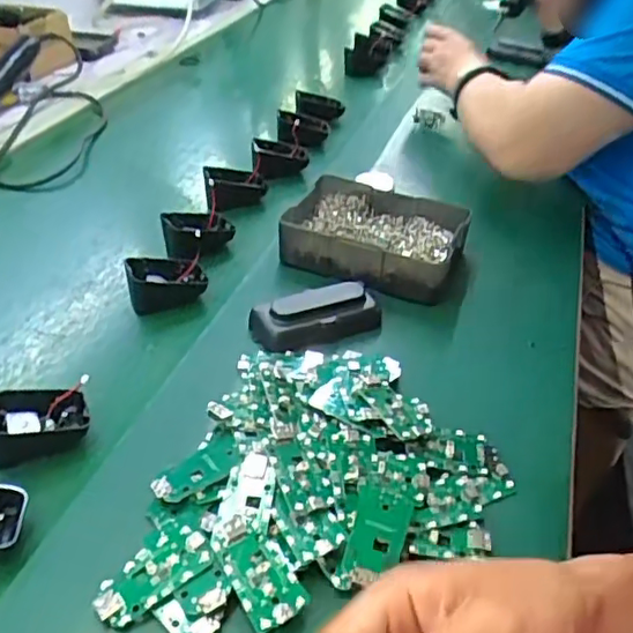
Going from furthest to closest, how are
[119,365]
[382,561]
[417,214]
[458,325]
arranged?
[417,214] > [458,325] > [119,365] > [382,561]

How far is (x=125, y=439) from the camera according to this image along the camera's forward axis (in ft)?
1.509

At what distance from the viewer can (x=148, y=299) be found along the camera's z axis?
0.570 metres

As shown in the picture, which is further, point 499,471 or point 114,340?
point 114,340

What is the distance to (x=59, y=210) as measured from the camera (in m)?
0.736

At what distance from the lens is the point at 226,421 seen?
0.447 meters

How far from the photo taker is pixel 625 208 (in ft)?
2.448

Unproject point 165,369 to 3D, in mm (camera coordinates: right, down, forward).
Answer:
(-119, 41, 525)

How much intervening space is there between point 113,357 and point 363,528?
0.260 metres

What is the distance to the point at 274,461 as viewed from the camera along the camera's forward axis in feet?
1.348

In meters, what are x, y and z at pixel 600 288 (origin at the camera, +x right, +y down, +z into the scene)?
(0.339, -0.034, 0.797)

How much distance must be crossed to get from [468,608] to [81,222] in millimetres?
590

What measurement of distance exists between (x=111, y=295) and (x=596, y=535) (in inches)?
21.18

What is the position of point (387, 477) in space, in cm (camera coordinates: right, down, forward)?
(4.5, 10.1, 41.8)

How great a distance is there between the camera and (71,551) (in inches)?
15.63

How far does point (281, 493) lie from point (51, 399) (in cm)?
18.4

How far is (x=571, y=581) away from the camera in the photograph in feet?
0.913

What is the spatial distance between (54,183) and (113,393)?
38.5 centimetres

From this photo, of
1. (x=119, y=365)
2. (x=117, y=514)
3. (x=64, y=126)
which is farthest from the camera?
(x=64, y=126)

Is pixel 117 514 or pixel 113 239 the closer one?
pixel 117 514

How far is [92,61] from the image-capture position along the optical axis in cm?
115.0

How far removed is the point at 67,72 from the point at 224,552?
3.155 ft

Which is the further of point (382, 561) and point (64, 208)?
point (64, 208)
